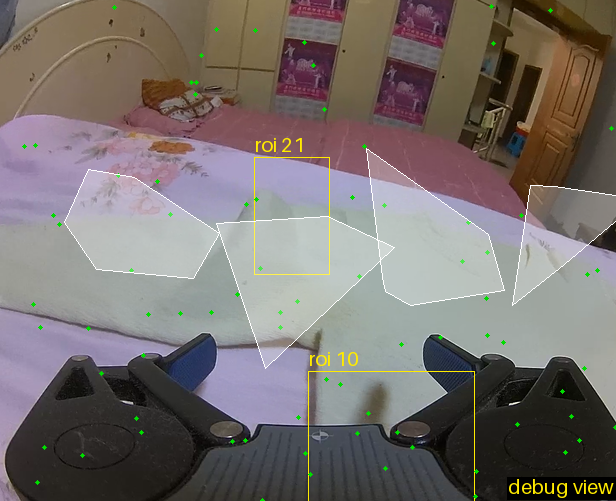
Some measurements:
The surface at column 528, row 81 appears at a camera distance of 428.8 cm.
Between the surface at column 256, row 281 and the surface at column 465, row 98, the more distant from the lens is the surface at column 465, row 98.
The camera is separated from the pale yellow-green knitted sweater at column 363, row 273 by 22.0 cm.
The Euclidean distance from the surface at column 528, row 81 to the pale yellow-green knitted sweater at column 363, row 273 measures 654.6 cm.
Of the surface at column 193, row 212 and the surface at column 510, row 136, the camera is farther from the surface at column 510, row 136.
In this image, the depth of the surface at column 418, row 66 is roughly 202.2 cm.
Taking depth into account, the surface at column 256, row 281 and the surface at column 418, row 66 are 245.5 cm apart.
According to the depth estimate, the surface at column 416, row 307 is 20.2 cm from the camera.
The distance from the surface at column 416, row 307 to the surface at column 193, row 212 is 18.1 cm.
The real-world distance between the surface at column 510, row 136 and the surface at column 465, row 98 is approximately 395.4 cm.
